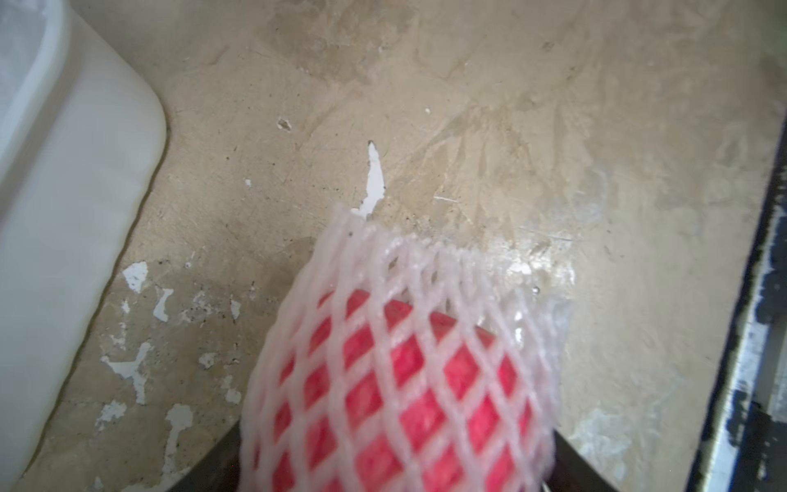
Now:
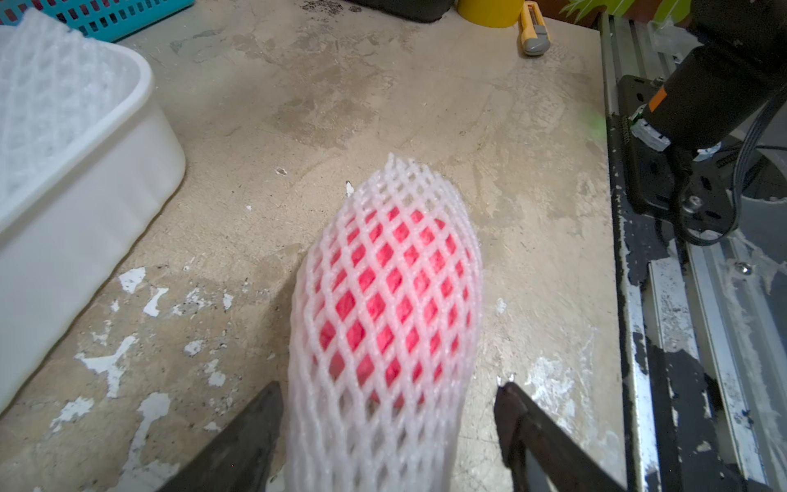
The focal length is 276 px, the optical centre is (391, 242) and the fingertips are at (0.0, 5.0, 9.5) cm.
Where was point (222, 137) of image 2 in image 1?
[207, 67]
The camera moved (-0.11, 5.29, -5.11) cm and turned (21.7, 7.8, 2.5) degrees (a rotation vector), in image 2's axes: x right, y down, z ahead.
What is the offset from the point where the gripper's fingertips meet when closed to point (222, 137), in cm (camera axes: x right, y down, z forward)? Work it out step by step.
In image 1: (207, 67)
Lens distortion: small
Corrected for the turn = (207, 67) rotated by (-21.7, -7.8, -2.5) degrees = (175, 188)
Shift in y = 188 − 137 = 51 px
Pixels from centre = 188 − 242 = -54 px
Depth = (focal length × move down − pixels from centre × move ahead) ÷ shift = (276 × 5.29 − (-54) × (-5.11)) ÷ 51 = (1460.04 − 275.94) ÷ 51 = 1184.1 ÷ 51 = 23.2 cm
Right of the camera ≈ -14.2 cm
Down from the camera ≈ -8.2 cm
Offset = (right, down, depth) − fingertips = (-14.2, -8.2, 23.2) − (0.0, 5.0, 9.5) = (-14.2, -13.2, 13.7) cm
If I closed now, would that point be between the fingertips? no
